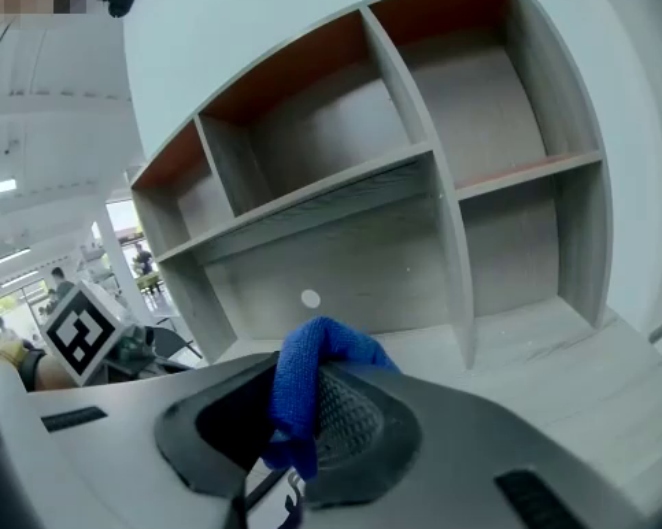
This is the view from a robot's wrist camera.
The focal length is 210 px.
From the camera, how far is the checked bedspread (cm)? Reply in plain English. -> I can't answer that: there isn't a checked bedspread in the photo.
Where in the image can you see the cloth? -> column 303, row 392
